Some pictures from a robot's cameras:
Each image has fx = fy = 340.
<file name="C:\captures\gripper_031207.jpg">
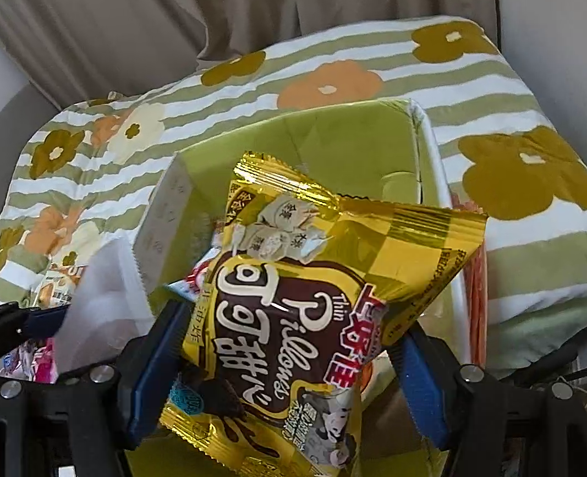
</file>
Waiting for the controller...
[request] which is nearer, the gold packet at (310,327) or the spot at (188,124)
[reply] the gold packet at (310,327)
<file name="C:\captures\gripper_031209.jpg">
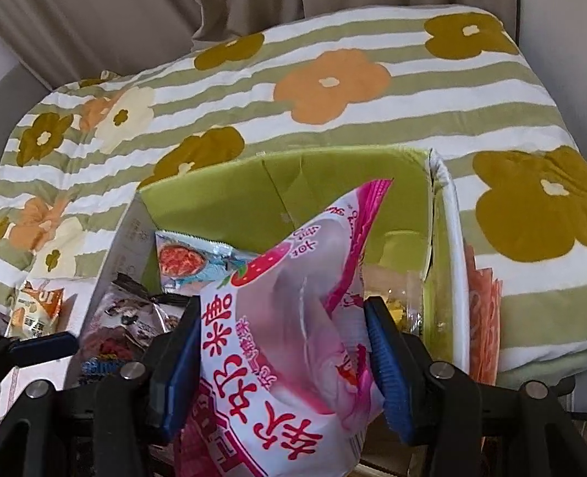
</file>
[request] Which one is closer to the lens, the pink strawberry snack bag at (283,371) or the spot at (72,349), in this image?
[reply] the pink strawberry snack bag at (283,371)
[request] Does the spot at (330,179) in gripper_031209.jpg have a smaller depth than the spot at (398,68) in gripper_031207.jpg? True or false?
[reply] true
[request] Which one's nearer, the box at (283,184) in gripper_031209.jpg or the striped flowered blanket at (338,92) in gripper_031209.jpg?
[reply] the box
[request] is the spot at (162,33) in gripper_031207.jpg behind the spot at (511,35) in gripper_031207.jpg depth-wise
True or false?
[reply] true
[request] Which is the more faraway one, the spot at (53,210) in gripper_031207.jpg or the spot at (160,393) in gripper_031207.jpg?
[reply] the spot at (53,210) in gripper_031207.jpg
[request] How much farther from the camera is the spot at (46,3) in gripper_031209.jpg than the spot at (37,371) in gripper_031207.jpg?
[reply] 65.7 cm
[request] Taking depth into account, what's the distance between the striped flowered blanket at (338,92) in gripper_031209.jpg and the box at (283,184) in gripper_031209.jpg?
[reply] 56.7 cm
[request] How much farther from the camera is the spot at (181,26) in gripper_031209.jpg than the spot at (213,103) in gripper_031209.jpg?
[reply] 24.7 cm
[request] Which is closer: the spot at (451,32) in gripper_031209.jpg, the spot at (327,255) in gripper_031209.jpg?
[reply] the spot at (327,255) in gripper_031209.jpg
